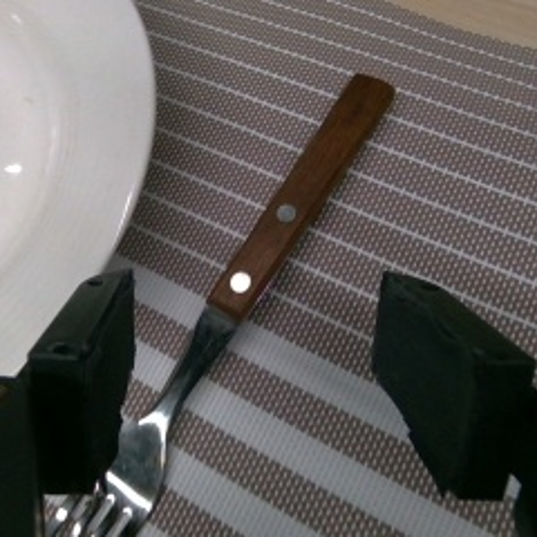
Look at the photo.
To grasp the brown wooden handle, what opening width is needed? Answer in millimeters.
around 15 millimetres
